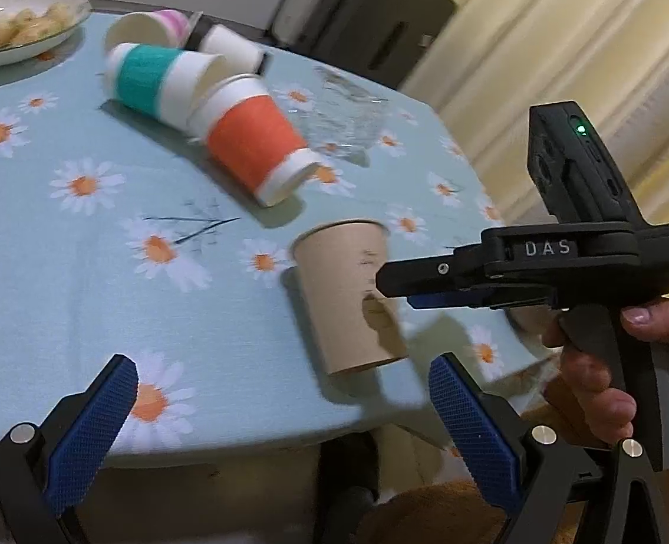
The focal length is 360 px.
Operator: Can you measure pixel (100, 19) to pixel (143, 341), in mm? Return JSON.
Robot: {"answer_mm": 429}
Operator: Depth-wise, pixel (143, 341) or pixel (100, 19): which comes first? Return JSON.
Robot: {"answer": "pixel (143, 341)"}
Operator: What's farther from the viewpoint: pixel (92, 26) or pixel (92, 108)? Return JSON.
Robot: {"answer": "pixel (92, 26)"}
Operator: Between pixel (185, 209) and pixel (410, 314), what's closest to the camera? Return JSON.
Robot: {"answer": "pixel (185, 209)"}
